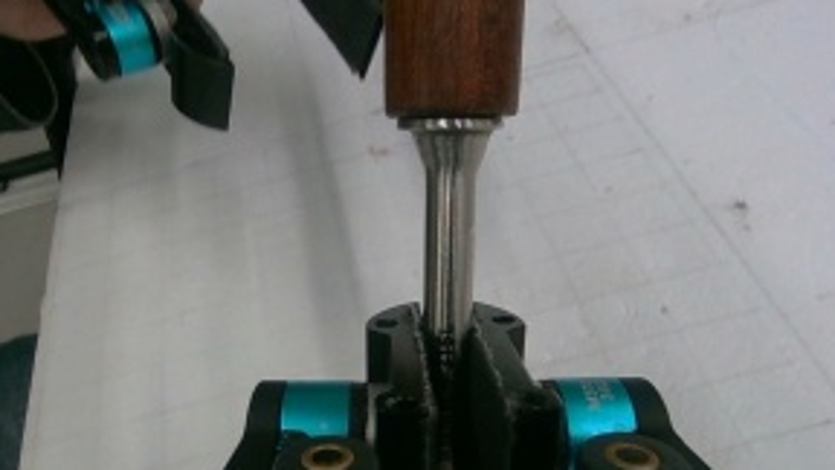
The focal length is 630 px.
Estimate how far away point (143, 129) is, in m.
0.307
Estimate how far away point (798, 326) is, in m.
0.188
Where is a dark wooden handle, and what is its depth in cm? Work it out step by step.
Pixel: (453, 21)
Endpoints: (387, 52), (520, 52)
Size in the image = 520 − 387 = 133 px
Real size ≈ 1.9 cm
Distance from the camera = focal length × real size ÷ size in the image = 630 × 1.9 ÷ 133 = 9.0 cm
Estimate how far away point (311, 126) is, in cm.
28.3
